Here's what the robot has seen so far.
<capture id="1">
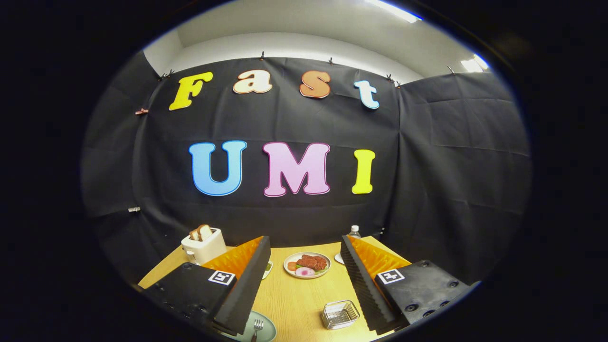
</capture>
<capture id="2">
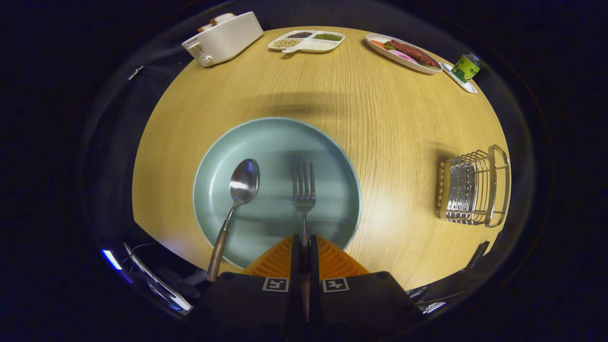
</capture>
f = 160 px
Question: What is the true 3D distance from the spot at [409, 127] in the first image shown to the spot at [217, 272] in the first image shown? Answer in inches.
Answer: Around 50.6 inches, point to point.

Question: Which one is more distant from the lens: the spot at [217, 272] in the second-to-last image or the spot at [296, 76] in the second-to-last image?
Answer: The spot at [296, 76] in the second-to-last image is more distant.

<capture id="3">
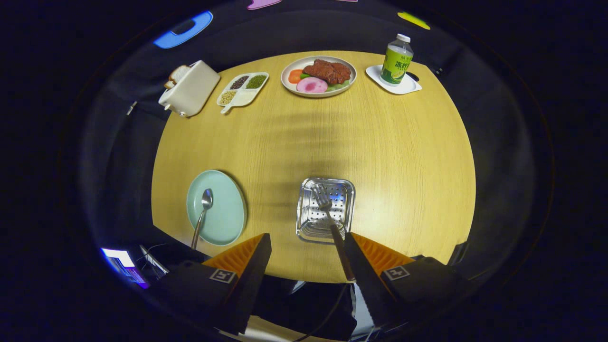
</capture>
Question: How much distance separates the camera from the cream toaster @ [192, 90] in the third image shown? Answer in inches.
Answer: I'd estimate 13.3 inches.

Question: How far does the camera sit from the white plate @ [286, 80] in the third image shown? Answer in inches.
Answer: I'd estimate 14.2 inches.

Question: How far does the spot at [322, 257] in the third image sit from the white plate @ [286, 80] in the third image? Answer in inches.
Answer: ~20.5 inches

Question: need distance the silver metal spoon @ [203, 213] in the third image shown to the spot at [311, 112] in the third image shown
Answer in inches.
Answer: Estimated: 16.2 inches.

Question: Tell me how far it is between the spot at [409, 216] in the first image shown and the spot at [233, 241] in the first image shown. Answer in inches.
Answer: My estimate is 46.4 inches.

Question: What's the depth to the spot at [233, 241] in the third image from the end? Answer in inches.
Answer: It's 30.6 inches away.

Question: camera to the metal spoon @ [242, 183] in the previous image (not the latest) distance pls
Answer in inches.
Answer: The metal spoon @ [242, 183] in the previous image (not the latest) sits about 7.3 inches away.

